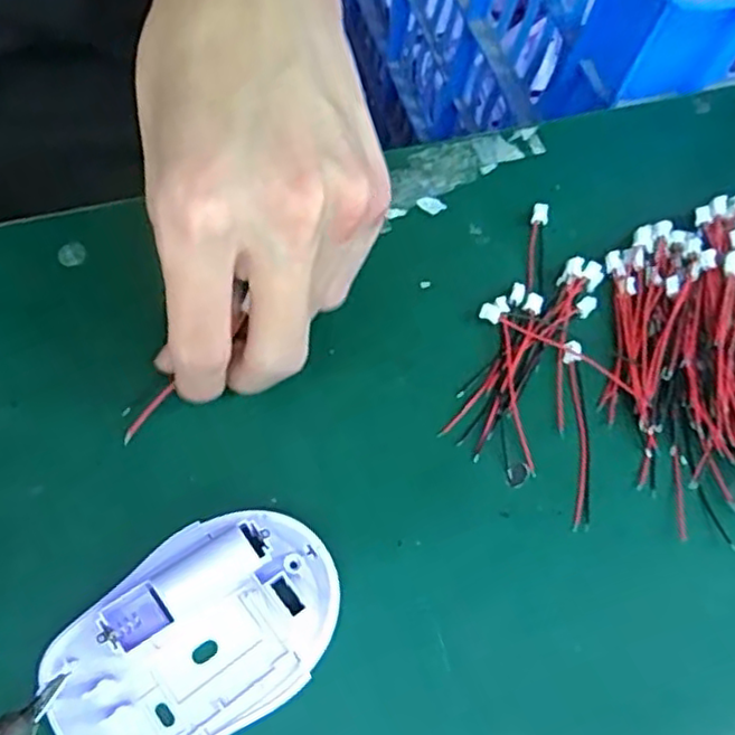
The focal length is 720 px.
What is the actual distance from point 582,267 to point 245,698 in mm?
199

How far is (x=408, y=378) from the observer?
269 mm

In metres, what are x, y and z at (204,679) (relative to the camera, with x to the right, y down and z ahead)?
(-0.052, 0.099, 0.216)

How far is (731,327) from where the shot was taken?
0.904 feet

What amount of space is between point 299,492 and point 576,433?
0.103 metres

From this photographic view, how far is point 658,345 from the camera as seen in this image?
277 millimetres

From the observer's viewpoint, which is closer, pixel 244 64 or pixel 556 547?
pixel 244 64

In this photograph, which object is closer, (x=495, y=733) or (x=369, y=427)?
(x=495, y=733)

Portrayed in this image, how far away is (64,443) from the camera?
9.81 inches

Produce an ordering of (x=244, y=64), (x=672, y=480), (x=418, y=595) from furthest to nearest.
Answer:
1. (x=672, y=480)
2. (x=418, y=595)
3. (x=244, y=64)

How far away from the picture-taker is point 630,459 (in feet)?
0.873

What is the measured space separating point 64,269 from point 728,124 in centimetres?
28.4

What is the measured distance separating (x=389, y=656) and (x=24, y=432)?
150mm

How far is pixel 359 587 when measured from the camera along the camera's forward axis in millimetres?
238

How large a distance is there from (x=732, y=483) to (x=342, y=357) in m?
0.144

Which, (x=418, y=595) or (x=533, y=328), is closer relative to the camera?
(x=418, y=595)

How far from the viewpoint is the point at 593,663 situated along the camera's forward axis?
0.233 m

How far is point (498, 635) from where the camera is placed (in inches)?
9.17

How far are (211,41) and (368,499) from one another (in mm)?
147

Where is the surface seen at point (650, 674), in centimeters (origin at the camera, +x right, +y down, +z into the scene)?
(9.3, 10.1, 23.4)

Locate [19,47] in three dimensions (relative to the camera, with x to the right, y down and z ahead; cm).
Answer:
(-14.6, -13.2, 30.9)

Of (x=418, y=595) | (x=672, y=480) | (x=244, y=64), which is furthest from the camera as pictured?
(x=672, y=480)

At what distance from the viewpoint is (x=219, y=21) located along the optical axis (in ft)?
0.687
